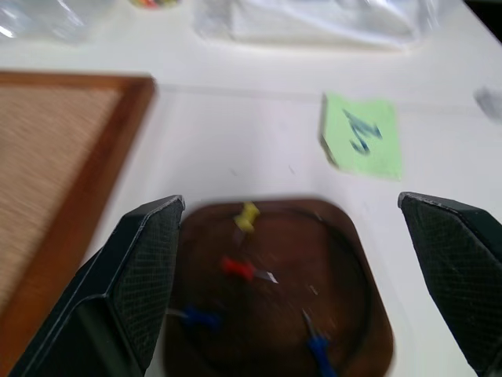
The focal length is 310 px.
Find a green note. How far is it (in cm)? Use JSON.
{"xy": [359, 131], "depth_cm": 23.5}
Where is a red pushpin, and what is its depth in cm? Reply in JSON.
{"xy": [245, 270], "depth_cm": 15.1}
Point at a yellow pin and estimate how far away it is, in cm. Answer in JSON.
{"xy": [245, 220], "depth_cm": 16.7}
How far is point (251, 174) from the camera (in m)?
0.204
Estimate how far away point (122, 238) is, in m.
0.068
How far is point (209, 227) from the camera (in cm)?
16.3
